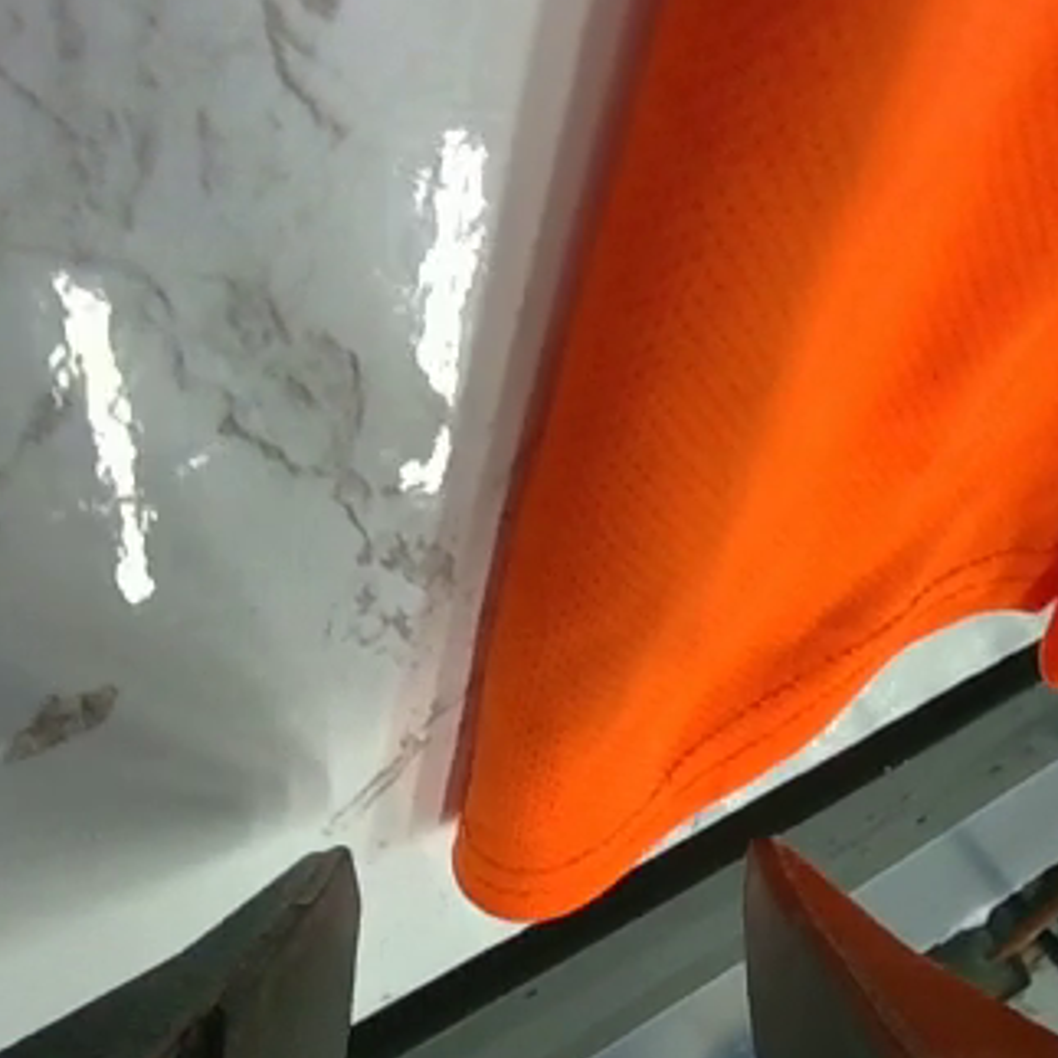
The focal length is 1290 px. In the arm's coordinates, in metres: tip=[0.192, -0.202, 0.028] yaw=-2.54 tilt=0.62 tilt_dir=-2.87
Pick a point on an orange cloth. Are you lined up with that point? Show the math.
Orange cloth: at (1007, 240)
Where the gripper would land if it went straight down: (473, 779)
Error right in the image ≈ 0.064 m
Error up in the image ≈ 0.052 m
Image right, in the arm's axes = (cos(yaw), sin(yaw)) = (cos(-2.54), sin(-2.54)) = (-0.824, -0.566)
Image up, in the arm's axes = (-sin(yaw), cos(yaw)) = (0.566, -0.824)
Move = error right * image right + error up * image up = 0.064 * (-0.824, -0.566) + 0.052 * (0.566, -0.824) = (-0.023, -0.079) m
Target = tip + move = (0.192, -0.202) + (-0.023, -0.079) = (0.169, -0.281) m
Distance to move = sqrt((-0.023)^2 + (-0.079)^2) = 0.082 m
Lined up (within 0.02 m)? 0.082 >= 0.02, so no
